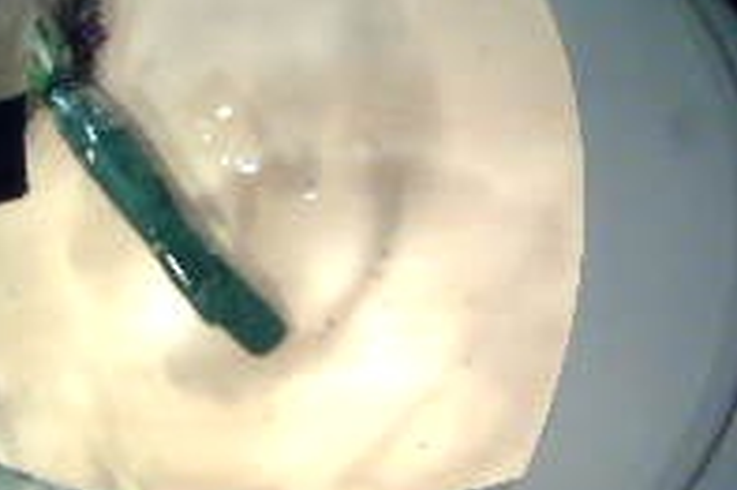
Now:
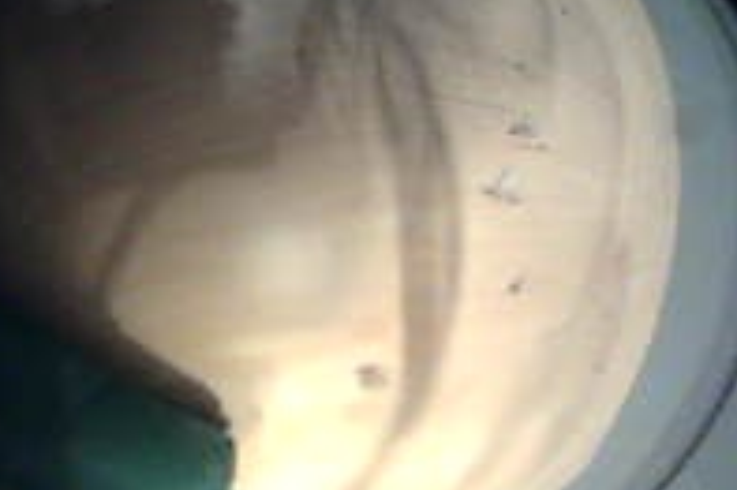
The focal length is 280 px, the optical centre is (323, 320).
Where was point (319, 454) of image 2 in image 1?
[312, 341]
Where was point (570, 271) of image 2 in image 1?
[413, 297]
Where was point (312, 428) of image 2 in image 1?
[311, 329]
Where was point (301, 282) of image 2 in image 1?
[313, 287]
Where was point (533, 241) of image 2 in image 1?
[387, 284]
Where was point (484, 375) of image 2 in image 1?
[371, 329]
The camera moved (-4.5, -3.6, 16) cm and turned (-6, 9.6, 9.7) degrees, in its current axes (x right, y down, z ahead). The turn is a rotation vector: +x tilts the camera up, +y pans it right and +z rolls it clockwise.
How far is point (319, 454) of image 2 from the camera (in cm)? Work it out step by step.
Same point in image 1: (312, 341)
Lens distortion: too large to triangulate
Depth ~ 6.7 cm
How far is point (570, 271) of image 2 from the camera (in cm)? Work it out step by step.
Same point in image 1: (413, 297)
Lens distortion: too large to triangulate
Depth ~ 6.7 cm
